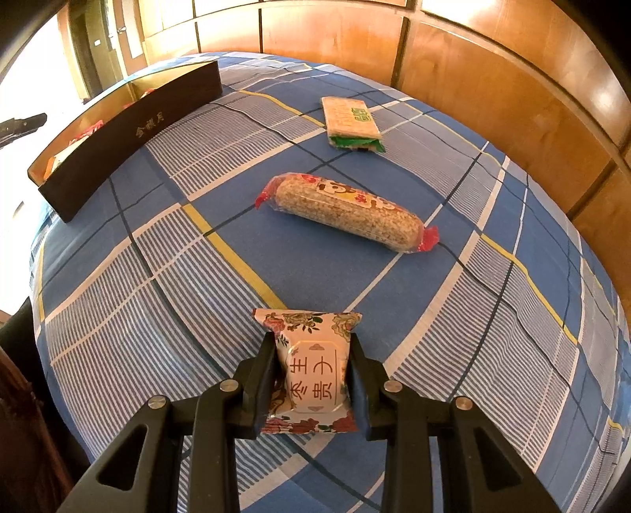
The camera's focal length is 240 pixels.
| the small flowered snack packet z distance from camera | 8.7 centimeters. |
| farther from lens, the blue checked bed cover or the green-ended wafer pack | The green-ended wafer pack. |
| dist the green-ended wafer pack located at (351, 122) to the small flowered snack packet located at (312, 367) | 20.7 centimeters. |
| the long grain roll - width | 2.7 centimeters. |
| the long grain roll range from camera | 13.4 centimeters. |
